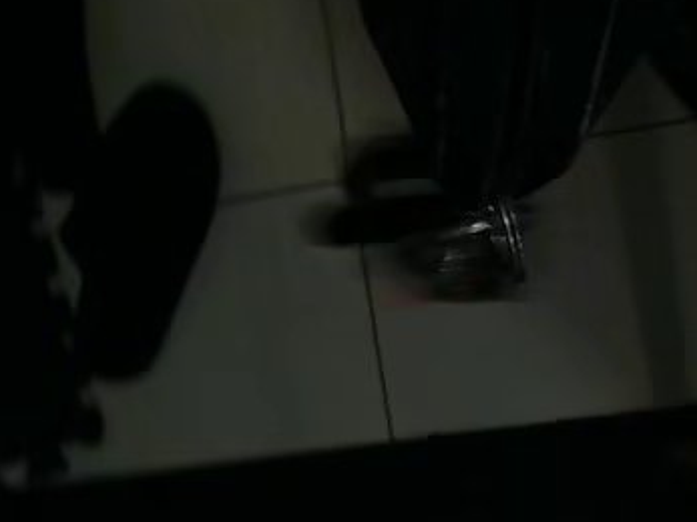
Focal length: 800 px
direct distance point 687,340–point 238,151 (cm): 42.4
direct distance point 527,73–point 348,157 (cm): 62.9
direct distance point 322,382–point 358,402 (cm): 3.7
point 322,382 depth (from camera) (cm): 71.8
